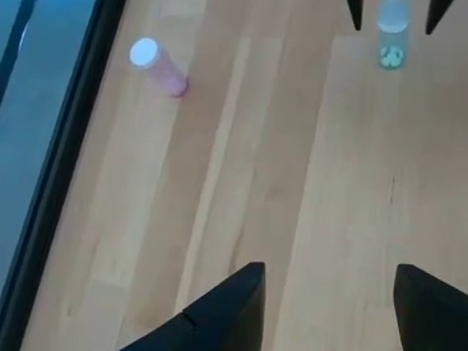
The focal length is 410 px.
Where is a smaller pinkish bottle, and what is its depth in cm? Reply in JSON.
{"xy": [151, 58], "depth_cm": 35.3}
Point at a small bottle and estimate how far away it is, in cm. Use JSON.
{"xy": [394, 7], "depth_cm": 31.1}
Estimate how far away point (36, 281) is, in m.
0.394
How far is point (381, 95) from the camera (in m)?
0.364
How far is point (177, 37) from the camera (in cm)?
42.9
